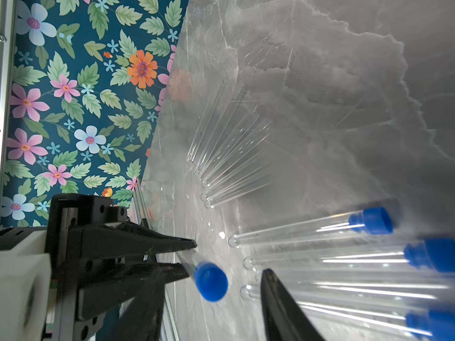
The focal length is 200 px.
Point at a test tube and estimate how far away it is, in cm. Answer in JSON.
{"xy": [370, 221], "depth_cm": 12.7}
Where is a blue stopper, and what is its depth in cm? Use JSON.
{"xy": [443, 323], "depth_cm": 9.6}
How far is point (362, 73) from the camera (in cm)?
15.5
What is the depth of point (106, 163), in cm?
69.3
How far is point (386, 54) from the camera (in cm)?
14.3
